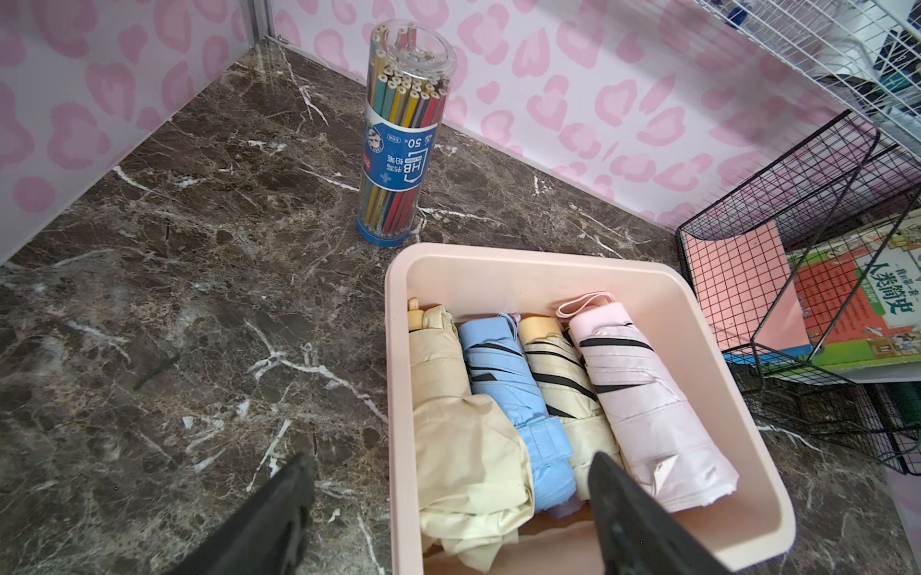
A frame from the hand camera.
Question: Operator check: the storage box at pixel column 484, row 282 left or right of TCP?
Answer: right

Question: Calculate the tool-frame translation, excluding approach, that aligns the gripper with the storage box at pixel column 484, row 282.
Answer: 3 cm to the right, then 4 cm down

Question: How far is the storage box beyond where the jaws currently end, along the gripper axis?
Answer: 19 cm

